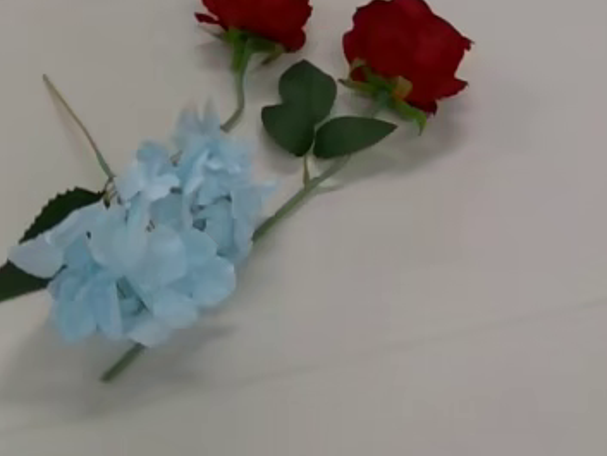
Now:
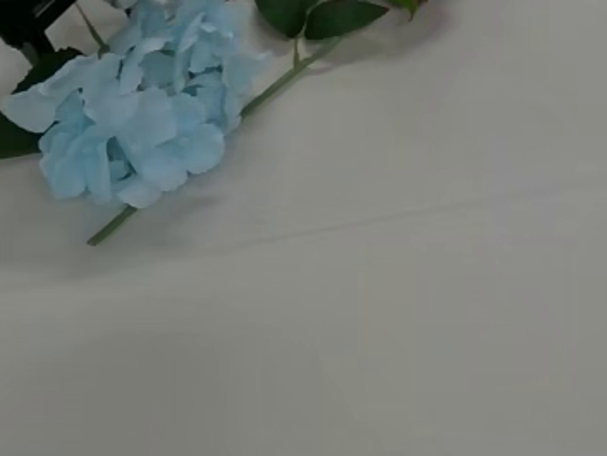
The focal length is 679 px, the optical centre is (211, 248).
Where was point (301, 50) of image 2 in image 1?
[311, 168]
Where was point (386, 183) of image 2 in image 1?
[405, 307]
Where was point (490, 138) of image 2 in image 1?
[511, 255]
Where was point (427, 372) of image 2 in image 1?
out of view
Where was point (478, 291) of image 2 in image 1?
[510, 424]
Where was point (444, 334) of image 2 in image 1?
out of view
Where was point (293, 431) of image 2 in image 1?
out of view
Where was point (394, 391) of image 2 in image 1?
out of view
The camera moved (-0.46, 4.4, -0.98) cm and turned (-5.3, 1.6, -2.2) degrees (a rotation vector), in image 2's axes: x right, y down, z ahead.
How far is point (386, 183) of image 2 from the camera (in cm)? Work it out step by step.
In image 1: (405, 307)
Lens distortion: small
Without the rotation = (405, 307) rotated by (5.3, -1.6, 2.2) degrees = (383, 251)
Disparity in y = 251 − 183 = 68 px
Pixels from centre = 251 − 248 = 3 px
Depth = (focal length × move down − pixels from centre × move ahead) ÷ disparity = (679 × 4.4 − 3 × (-0.98)) ÷ 68 = (2987.6 − (-2.94)) ÷ 68 = 2990.54 ÷ 68 = 44.0 cm
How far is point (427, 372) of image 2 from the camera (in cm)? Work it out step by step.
In image 1: out of view, so can't triangulate
Estimated depth ≈ 38.4 cm
